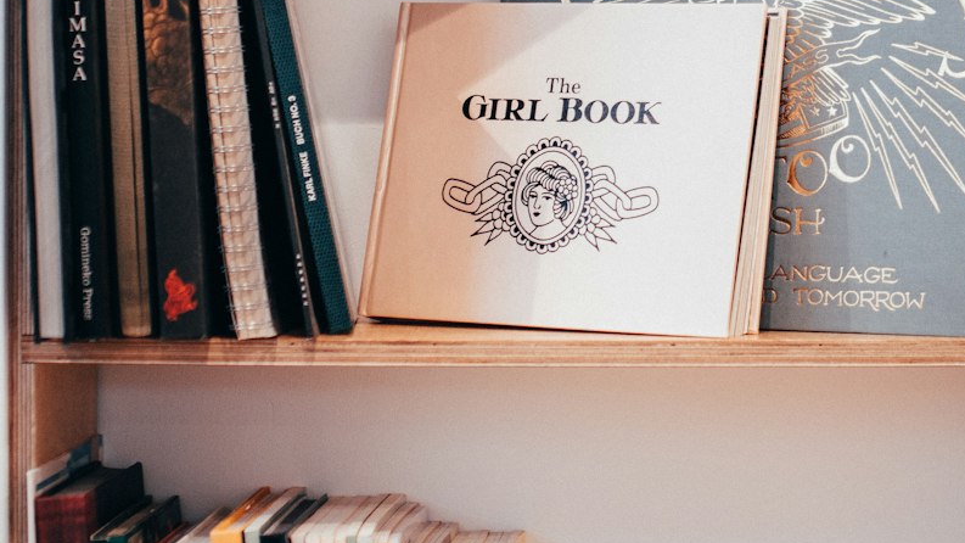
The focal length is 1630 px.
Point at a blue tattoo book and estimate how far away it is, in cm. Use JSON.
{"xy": [848, 67], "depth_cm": 100.2}
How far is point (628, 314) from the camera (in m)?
0.972
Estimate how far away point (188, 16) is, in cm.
93.5
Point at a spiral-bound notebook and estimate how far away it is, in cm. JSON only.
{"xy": [230, 111], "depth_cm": 94.2}
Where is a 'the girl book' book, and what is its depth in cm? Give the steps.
Pixel: (576, 168)
Endpoints: (375, 194), (772, 146)
Size in the image = sqrt((772 - 375)^2 + (194 - 146)^2) = 400 px
Real size: about 24.4 cm
Distance from the camera = focal length * real size / size in the image = 1630 * 24.4 / 400 = 99.4 cm
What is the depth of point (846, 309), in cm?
98.9
